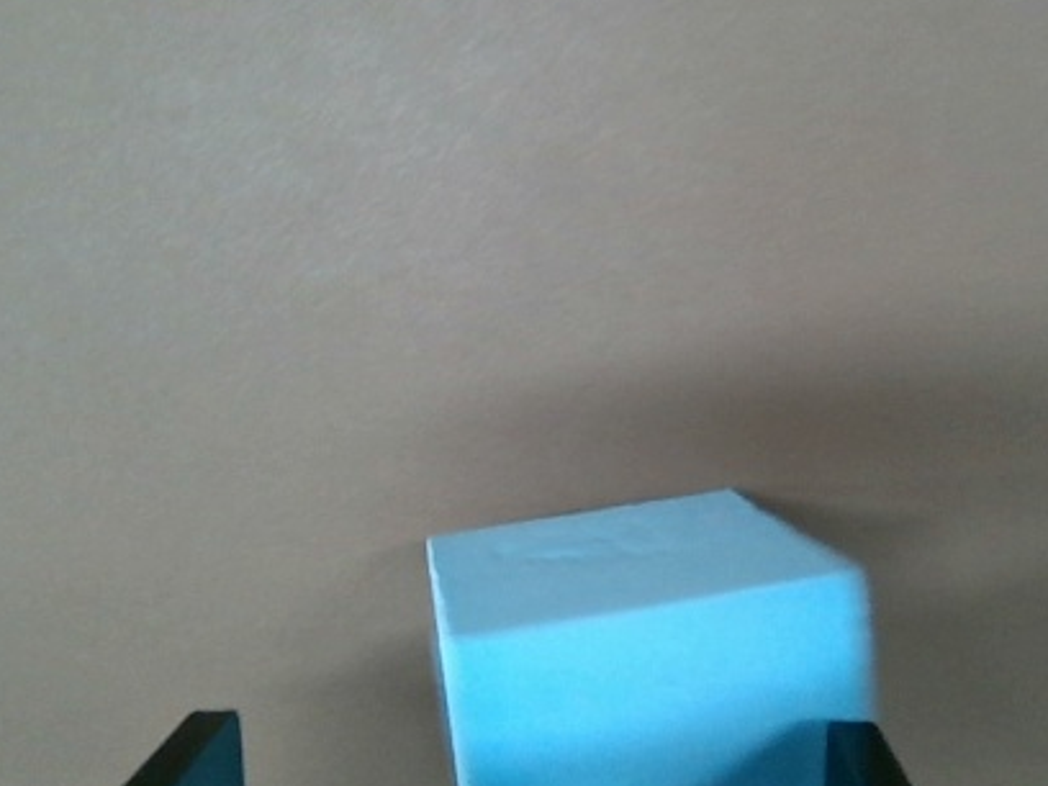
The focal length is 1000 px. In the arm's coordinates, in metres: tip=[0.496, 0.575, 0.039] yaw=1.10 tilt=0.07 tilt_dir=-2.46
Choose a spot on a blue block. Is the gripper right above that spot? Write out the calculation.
Blue block: at (643, 746)
Where the gripper would land: (542, 738)
Gap right in the picture: about 0.016 m
Gap up in the picture: about 0.010 m
Picture right, in the arm's axes = (cos(yaw), sin(yaw)) = (cos(1.10), sin(1.10)) = (0.454, 0.891)
Picture up, in the arm's axes = (-sin(yaw), cos(yaw)) = (-0.891, 0.454)
Move = gap right * picture right + gap up * picture up = 0.016 * (0.454, 0.891) + 0.010 * (-0.891, 0.454) = (-0.002, 0.019) m
New position = tip + move = (0.496, 0.575) + (-0.002, 0.019) = (0.494, 0.594) m
Length of the move = sqrt((-0.002)^2 + 0.019^2) = 0.019 m
Lined up (within 0.02 m)? 0.019 < 0.02, so yes
